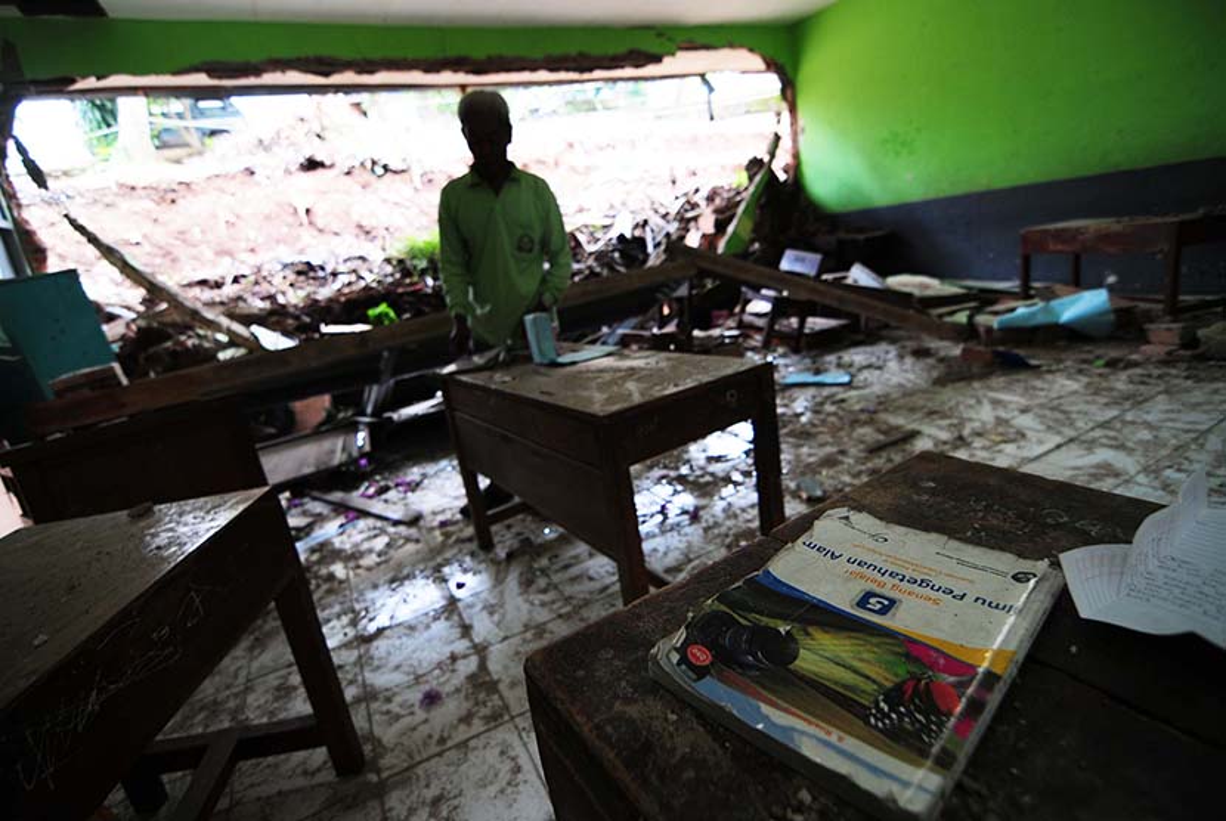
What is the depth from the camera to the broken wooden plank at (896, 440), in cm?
338.6
